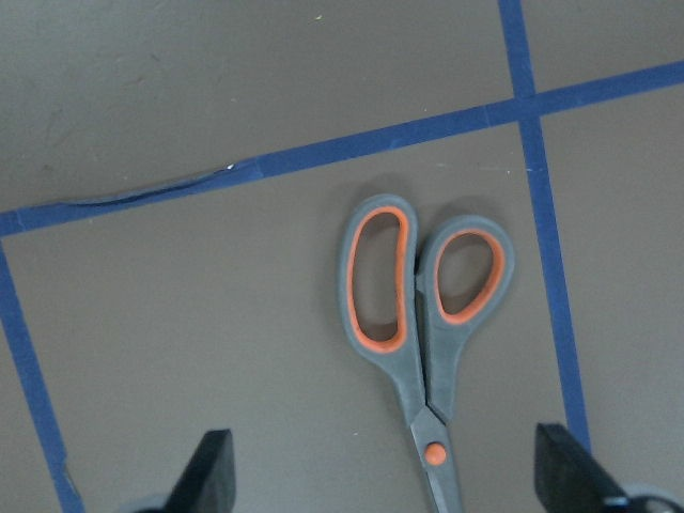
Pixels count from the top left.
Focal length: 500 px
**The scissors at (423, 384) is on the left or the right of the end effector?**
right

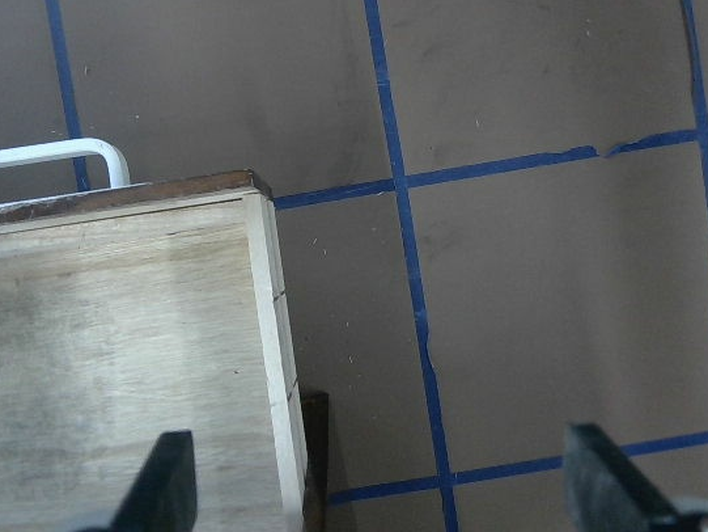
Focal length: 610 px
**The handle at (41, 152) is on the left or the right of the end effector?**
left

